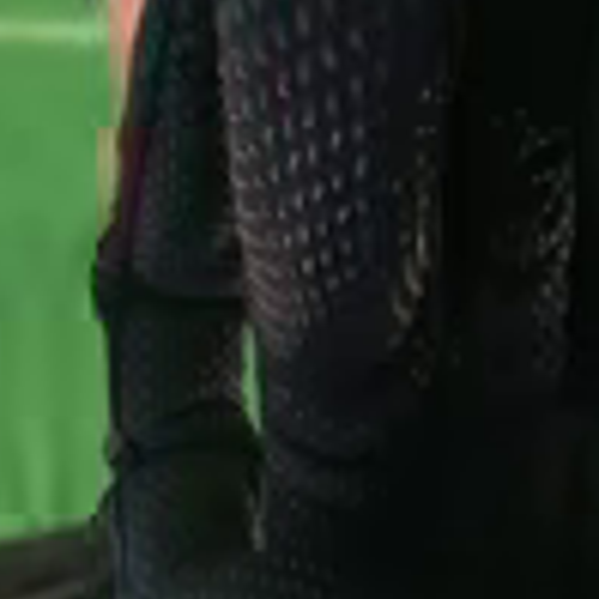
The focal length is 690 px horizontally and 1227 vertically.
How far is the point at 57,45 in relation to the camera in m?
1.31

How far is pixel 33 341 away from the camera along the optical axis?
4.700ft

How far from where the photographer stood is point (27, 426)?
146.6cm

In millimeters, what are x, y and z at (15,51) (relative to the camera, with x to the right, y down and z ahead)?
(-500, -251, 1281)

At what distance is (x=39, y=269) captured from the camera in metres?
1.40

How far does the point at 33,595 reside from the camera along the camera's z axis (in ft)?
10.29

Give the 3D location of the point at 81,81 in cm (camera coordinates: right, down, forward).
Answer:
(-40.5, -23.4, 134.7)

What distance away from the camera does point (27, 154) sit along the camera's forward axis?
1.33 metres

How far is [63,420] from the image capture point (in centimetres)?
150.4

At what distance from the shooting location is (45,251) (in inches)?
55.10

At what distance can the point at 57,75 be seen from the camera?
4.346 ft
